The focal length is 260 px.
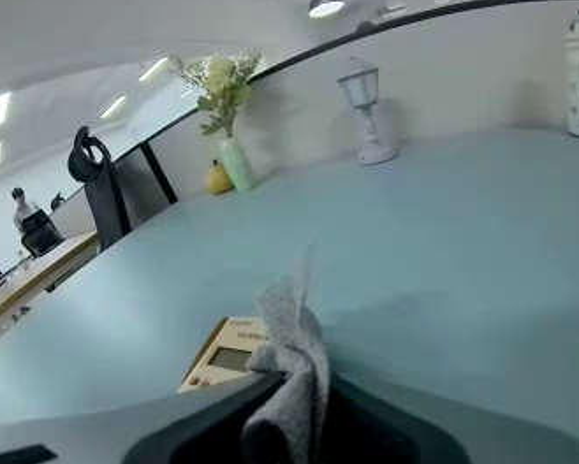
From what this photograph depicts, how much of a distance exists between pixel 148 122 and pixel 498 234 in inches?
247.12

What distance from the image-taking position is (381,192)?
1.110ft

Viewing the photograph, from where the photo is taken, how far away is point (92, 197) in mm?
974

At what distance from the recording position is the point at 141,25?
227.6 cm

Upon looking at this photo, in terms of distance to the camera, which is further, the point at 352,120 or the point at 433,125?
the point at 352,120

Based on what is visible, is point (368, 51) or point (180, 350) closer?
point (180, 350)

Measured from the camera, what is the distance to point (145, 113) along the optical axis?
502.1 centimetres

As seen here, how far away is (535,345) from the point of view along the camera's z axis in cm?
9.8

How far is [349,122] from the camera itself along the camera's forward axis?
0.554m

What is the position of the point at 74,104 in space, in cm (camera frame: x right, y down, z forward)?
(-367.9, -217.1, 366.1)

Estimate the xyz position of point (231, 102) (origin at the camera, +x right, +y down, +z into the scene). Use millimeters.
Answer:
(-129, -283, 548)

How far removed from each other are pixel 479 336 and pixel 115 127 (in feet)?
21.744

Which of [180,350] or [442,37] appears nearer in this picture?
[180,350]

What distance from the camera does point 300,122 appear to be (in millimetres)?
605

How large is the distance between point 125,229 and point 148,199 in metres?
0.221

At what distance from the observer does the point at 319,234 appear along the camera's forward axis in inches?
11.55

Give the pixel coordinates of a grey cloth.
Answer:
(294, 340)

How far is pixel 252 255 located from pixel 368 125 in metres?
0.322
